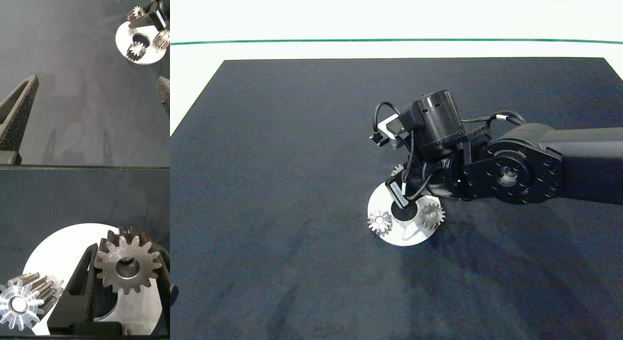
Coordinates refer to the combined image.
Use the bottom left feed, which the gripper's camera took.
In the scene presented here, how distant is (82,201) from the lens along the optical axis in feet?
0.478

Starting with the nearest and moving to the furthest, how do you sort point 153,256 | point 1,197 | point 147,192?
1. point 153,256
2. point 147,192
3. point 1,197

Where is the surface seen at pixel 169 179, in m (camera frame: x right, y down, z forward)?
(0.077, -0.070, 0.130)

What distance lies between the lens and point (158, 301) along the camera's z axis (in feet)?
0.453

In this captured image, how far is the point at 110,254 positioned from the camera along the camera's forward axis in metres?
0.090

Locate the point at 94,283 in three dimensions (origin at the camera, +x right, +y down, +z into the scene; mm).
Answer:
(6, 17, 93)

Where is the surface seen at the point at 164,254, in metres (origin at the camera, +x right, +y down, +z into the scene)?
(0.053, 0.000, 0.097)

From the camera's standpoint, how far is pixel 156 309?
139mm

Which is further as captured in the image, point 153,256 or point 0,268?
point 0,268

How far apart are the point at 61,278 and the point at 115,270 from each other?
0.072 meters

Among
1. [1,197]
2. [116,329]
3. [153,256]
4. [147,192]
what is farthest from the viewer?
[1,197]

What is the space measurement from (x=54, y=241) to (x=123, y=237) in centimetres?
7.9

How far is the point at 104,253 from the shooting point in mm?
90

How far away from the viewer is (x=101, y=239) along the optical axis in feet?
0.339

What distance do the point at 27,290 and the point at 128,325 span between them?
0.096 m

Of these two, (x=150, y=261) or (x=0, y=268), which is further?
(x=0, y=268)

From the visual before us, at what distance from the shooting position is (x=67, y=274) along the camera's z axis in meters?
0.149

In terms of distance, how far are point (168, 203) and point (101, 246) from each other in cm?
8.7

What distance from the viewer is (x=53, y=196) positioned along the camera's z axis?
150 millimetres

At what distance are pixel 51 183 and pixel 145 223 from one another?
0.096 m

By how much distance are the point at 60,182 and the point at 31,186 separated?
2.7cm

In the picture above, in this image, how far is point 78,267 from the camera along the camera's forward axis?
0.317 ft

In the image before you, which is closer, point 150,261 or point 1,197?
point 150,261
